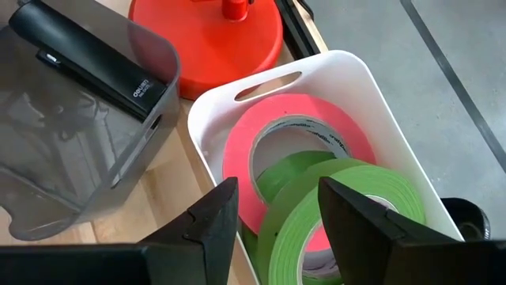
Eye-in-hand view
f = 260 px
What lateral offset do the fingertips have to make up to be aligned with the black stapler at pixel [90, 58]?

0.135 meters to the left

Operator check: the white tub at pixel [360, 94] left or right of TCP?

right

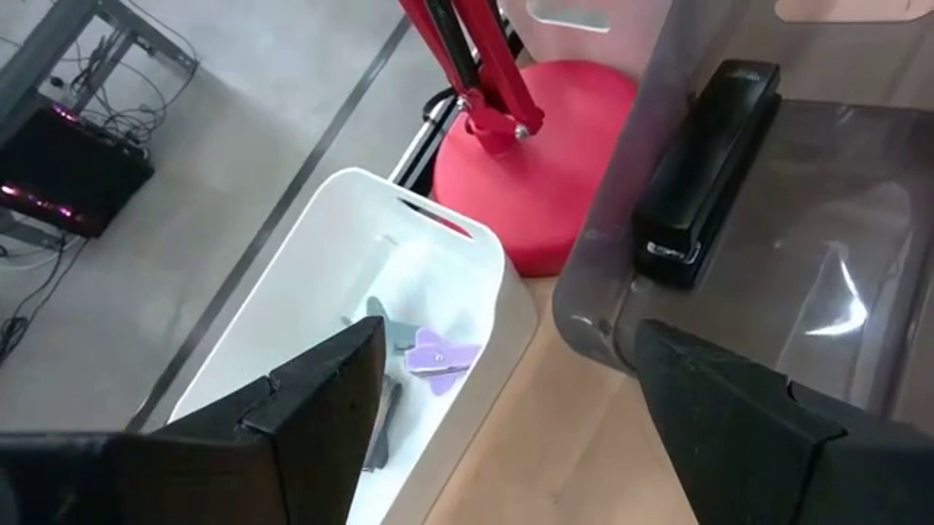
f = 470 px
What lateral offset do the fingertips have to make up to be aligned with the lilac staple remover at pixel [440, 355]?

0.027 meters to the left

